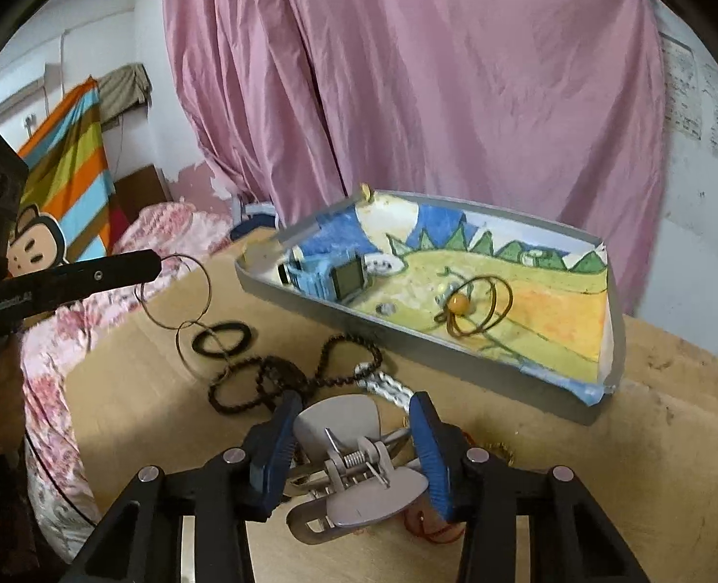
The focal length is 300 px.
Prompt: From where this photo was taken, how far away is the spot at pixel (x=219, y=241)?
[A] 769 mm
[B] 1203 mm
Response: B

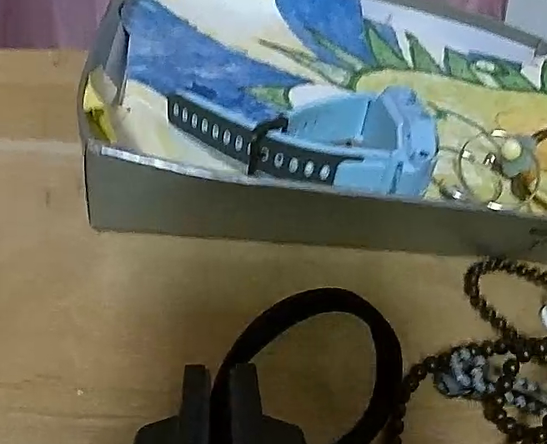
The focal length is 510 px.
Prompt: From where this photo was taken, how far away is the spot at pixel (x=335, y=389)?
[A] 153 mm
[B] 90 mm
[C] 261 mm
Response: A

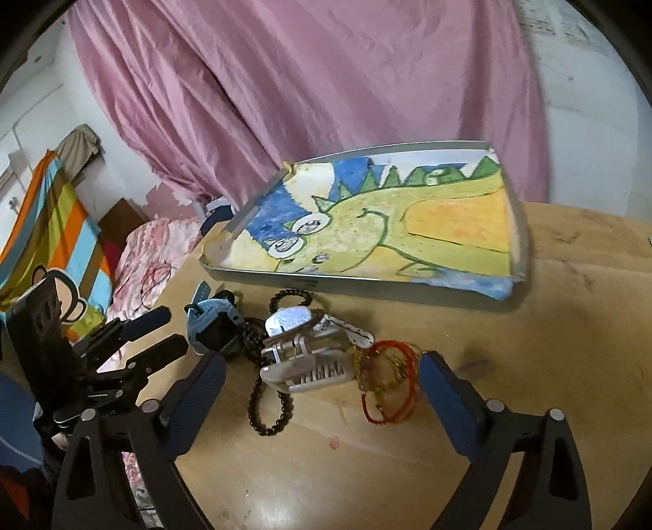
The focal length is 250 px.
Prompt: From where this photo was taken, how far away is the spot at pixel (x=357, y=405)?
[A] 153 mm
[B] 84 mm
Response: A

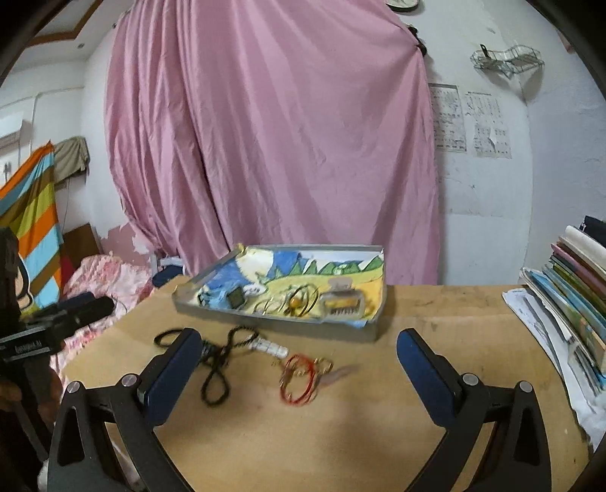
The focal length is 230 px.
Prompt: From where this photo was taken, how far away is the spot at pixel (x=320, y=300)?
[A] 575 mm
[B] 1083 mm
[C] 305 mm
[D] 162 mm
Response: C

